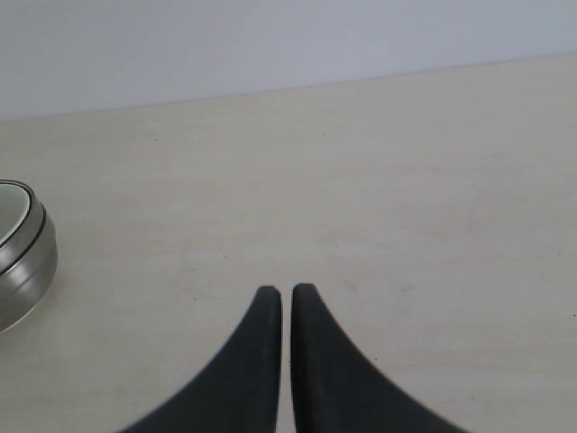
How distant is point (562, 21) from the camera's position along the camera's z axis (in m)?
0.586

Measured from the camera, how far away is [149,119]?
653 mm

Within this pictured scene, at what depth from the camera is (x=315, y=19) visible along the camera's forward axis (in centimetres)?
60.1

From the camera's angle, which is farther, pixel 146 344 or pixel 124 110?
pixel 124 110

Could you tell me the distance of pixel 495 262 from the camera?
339 millimetres

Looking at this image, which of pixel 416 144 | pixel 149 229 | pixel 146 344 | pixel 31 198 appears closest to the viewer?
pixel 146 344

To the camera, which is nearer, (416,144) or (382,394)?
(382,394)

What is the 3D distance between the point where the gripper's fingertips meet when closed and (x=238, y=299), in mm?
237

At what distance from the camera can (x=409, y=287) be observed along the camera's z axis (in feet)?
1.088

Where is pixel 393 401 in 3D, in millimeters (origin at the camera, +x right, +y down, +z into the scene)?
(16, 30, 66)

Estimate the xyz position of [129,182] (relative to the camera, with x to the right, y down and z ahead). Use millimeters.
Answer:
(-183, -19, 516)

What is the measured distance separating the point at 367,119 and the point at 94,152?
360 mm

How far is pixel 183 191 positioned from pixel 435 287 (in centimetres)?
28.0

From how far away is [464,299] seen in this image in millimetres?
315

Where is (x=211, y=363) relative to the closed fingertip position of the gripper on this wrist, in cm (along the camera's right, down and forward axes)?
(-1.3, -0.3, -4.1)

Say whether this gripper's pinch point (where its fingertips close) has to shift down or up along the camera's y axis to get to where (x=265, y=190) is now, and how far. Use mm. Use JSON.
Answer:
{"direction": "up", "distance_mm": 40}

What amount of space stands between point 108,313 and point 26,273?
6.7 cm

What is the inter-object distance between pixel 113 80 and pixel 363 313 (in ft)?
1.773

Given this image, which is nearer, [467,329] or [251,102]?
[467,329]

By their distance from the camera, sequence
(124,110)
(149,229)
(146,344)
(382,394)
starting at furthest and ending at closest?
(124,110)
(149,229)
(146,344)
(382,394)

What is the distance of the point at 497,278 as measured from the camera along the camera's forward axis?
326 mm

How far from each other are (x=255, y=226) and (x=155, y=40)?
1.193 ft

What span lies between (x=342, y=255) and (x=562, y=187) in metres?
0.206

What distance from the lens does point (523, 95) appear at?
1.767 feet

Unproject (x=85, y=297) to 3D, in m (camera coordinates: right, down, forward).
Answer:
(-0.170, 0.083, 0.378)

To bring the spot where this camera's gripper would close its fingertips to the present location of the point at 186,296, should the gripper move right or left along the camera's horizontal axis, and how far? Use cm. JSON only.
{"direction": "left", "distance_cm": 8.1}

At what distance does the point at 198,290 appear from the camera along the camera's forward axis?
36.3 cm
